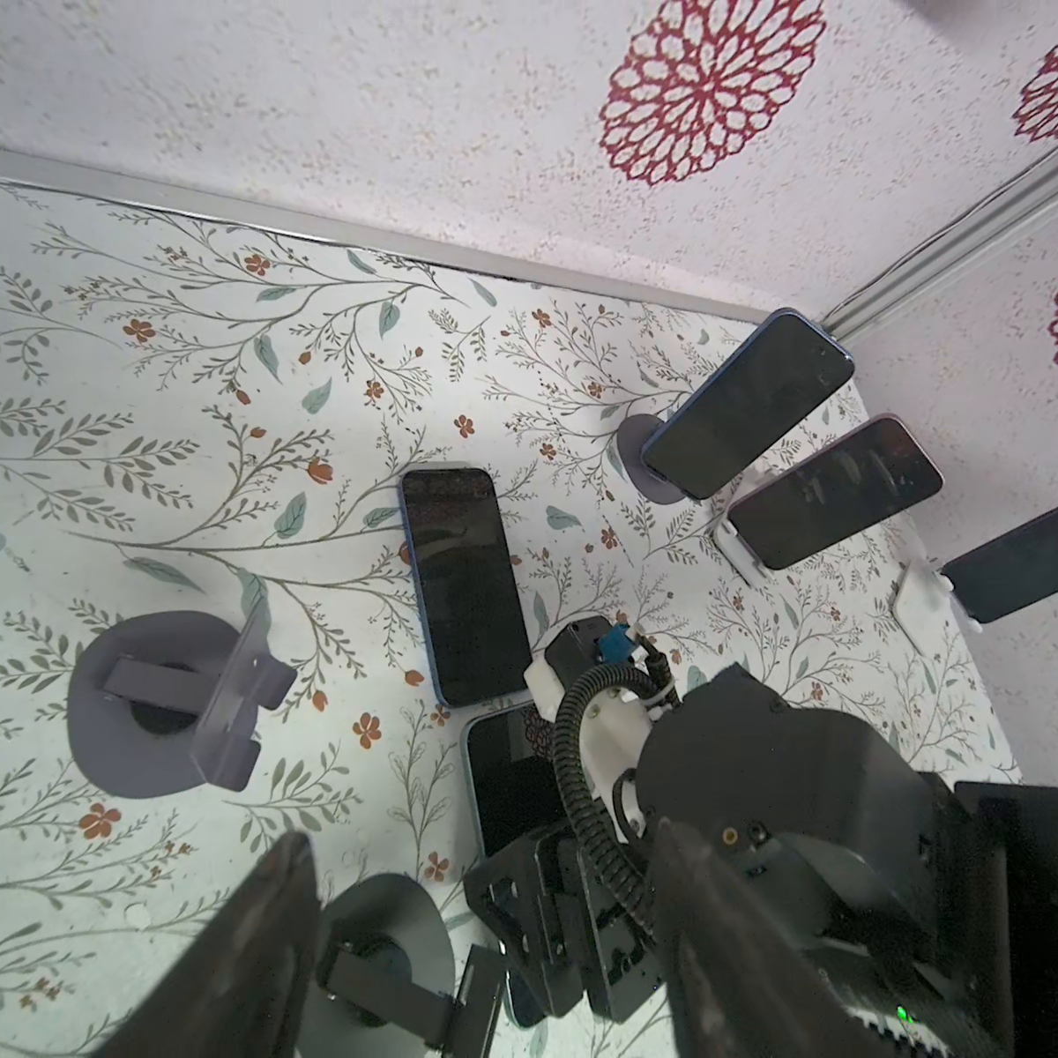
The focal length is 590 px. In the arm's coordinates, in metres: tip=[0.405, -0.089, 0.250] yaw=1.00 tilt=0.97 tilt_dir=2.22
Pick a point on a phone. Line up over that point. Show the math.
Phone: at (786, 368)
Going straight down, the gripper lands at: (260, 830)
Offset right in the image ≈ 0.281 m
Offset up in the image ≈ 0.264 m
Image right, in the arm's axes = (cos(yaw), sin(yaw)) = (cos(1.00), sin(1.00)) = (0.540, 0.841)
Image up, in the arm's axes = (-sin(yaw), cos(yaw)) = (-0.841, 0.540)
Move = offset right × image right + offset up × image up = 0.281 × (0.540, 0.841) + 0.264 × (-0.841, 0.540) = (-0.070, 0.379) m
Goal = tip + move = (0.405, -0.089) + (-0.070, 0.379) = (0.335, 0.290) m
Distance to move = √((-0.070)² + 0.379²) = 0.385 m
Lined up before moving (within 0.02 m)? 0.385 ≥ 0.02, so no
